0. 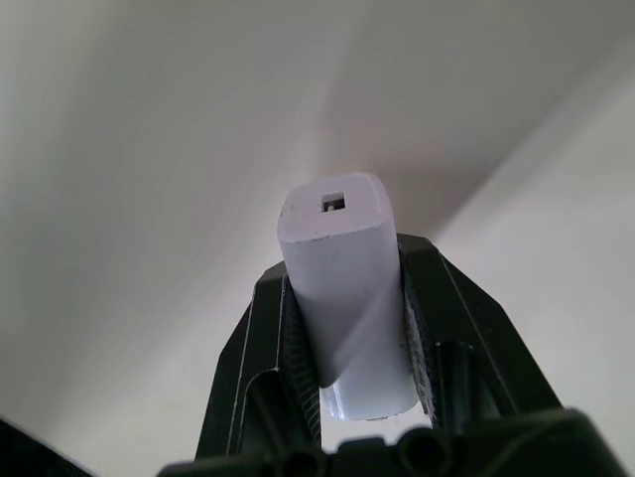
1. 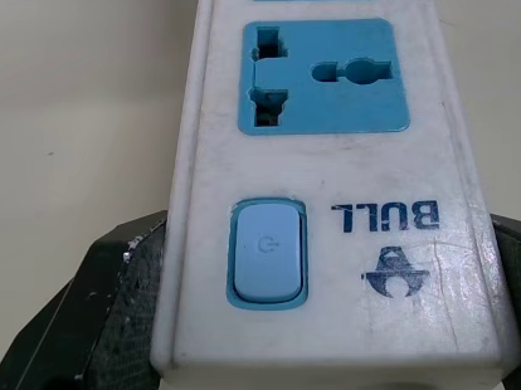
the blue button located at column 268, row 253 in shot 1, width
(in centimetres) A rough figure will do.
about 1 cm

